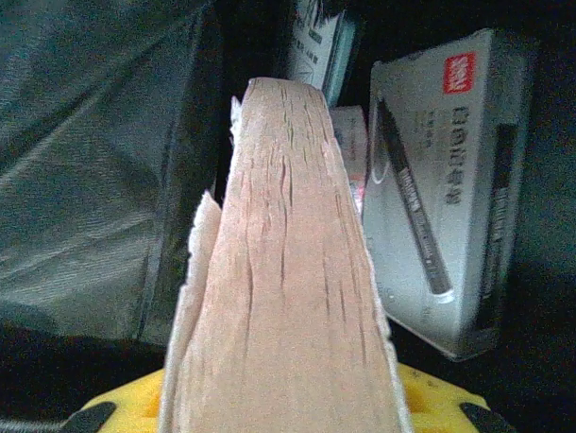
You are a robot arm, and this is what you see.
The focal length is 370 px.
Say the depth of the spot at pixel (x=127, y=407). 61mm
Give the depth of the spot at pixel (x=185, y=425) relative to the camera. 50mm
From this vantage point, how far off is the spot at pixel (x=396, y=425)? 53mm
